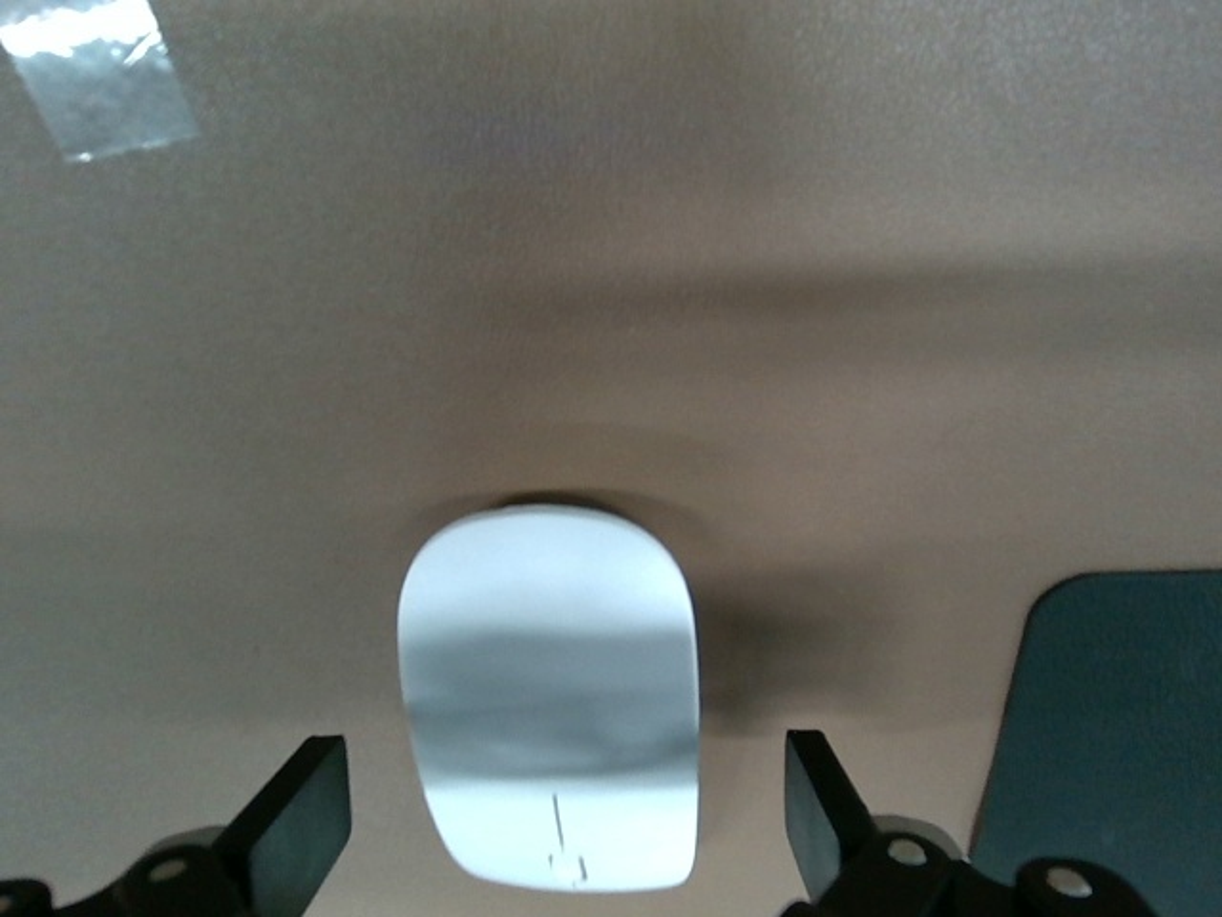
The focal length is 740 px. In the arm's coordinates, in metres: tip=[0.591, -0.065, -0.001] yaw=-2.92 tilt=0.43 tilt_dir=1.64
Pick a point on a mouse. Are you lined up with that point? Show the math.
Mouse: pixel (548, 669)
Going straight down, the gripper lands at: (570, 746)
Error right in the image ≈ -0.002 m
Error up in the image ≈ 0.027 m
Image right, in the arm's axes = (cos(yaw), sin(yaw)) = (cos(-2.92), sin(-2.92)) = (-0.976, -0.220)
Image up, in the arm's axes = (-sin(yaw), cos(yaw)) = (0.220, -0.976)
Move = error right × image right + error up × image up = -0.002 × (-0.976, -0.220) + 0.027 × (0.220, -0.976) = (0.008, -0.026) m
Target = tip + move = (0.591, -0.065) + (0.008, -0.026) = (0.599, -0.091) m
Length of the move = √(0.008² + (-0.026)²) = 0.027 m
Lined up (within 0.02 m)? 0.027 ≥ 0.02, so no
